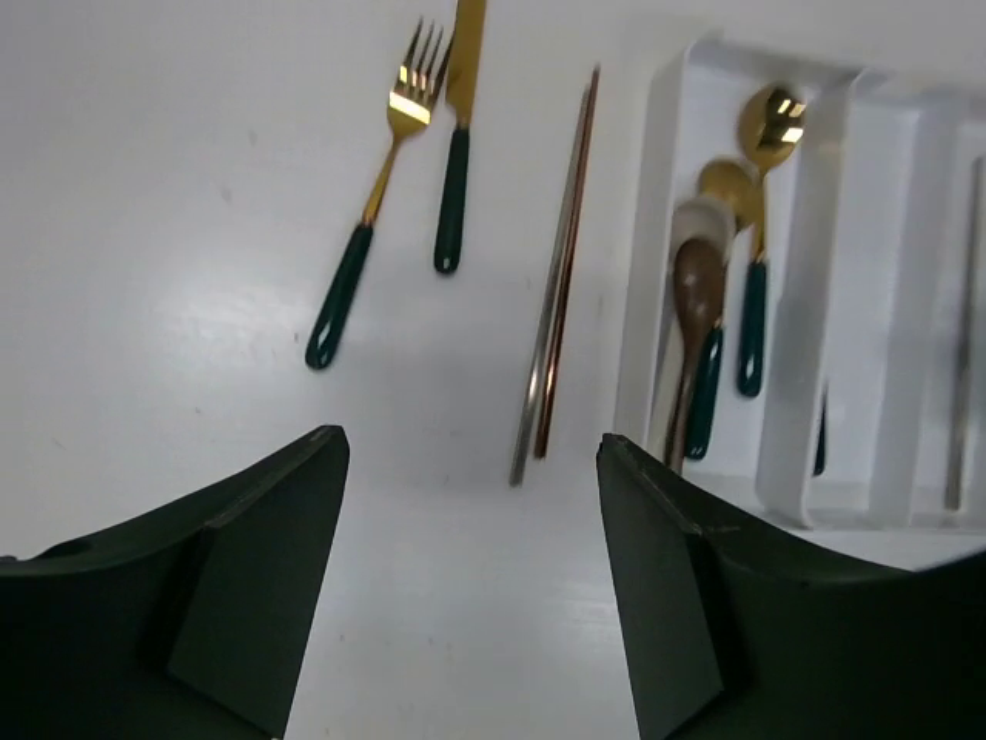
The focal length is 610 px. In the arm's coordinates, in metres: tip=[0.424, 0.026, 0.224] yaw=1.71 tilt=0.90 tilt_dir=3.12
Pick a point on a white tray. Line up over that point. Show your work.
White tray: at (800, 324)
Where the gripper would land: (416, 405)
Error right in the picture ≈ 0.227 m
Error up in the picture ≈ 0.048 m
Picture right, in the arm's axes = (cos(yaw), sin(yaw)) = (cos(1.71), sin(1.71)) = (-0.139, 0.990)
Picture up, in the arm's axes = (-sin(yaw), cos(yaw)) = (-0.990, -0.139)
Move = error right · picture right + error up · picture up = 0.227 · (-0.139, 0.990) + 0.048 · (-0.990, -0.139) = (-0.079, 0.218) m
Target = tip + move = (0.424, 0.026) + (-0.079, 0.218) = (0.345, 0.244) m
Distance to move = √((-0.079)² + 0.218²) = 0.232 m
Already lined up (within 0.02 m)? 0.232 ≥ 0.02, so no
